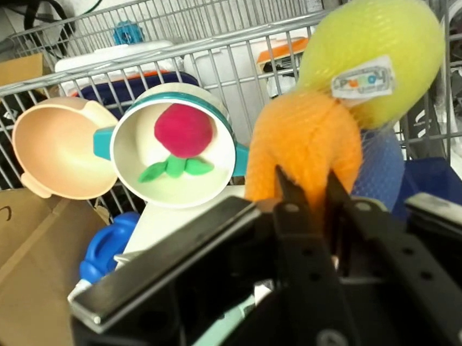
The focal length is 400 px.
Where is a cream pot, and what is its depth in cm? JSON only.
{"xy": [146, 190], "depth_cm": 43.0}
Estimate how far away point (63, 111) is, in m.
0.43
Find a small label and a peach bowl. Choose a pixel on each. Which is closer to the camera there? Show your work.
Small label: at (364, 81), depth ≈ 16.7 cm
Peach bowl: at (59, 151), depth ≈ 47.6 cm
Compare the depths: 16.7 < 47.6
Answer: small label
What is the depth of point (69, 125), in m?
0.46
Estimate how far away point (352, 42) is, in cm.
17.1
